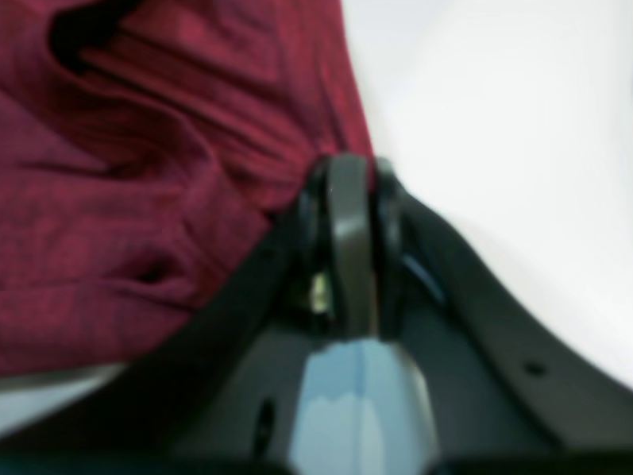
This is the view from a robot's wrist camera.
Find the depth of the point at (535, 164). I need it in centimetres.
Estimated at 12.1 centimetres.
How far is the point at (218, 77) away from the point at (41, 345) in centimetres?
8.8 centimetres
Give the depth of the point at (41, 345) relative to the camera. I need it in centimetres.
Estimated at 12.6 centimetres.
